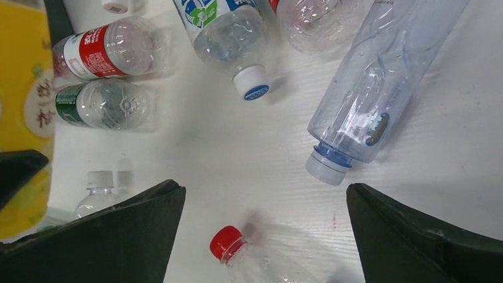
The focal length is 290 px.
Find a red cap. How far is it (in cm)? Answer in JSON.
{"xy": [227, 242], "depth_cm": 26.7}
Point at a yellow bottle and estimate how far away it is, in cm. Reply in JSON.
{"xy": [21, 73], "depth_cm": 18.9}
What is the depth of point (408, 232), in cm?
8.3
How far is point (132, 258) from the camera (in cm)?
9.4
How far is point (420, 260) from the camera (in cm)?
7.7
